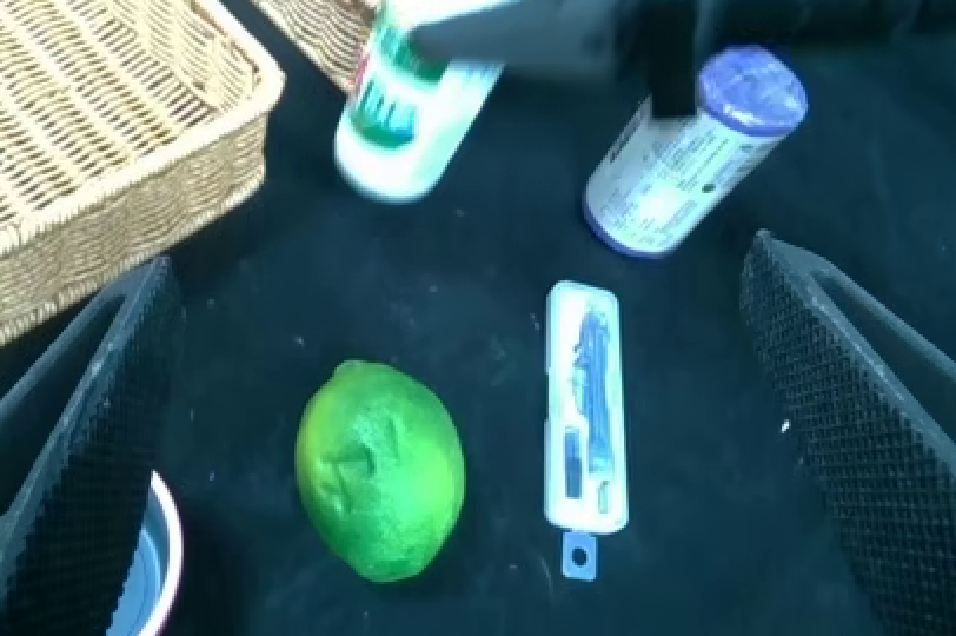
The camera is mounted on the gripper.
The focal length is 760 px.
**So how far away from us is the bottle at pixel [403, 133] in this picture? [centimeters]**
It's roughly 30.4 cm from the lens.

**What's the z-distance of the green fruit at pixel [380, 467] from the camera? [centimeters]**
Roughly 27.3 cm from the viewpoint.

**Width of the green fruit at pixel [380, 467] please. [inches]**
2.5 in wide.

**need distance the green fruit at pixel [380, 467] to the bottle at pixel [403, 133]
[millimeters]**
They're about 131 mm apart.

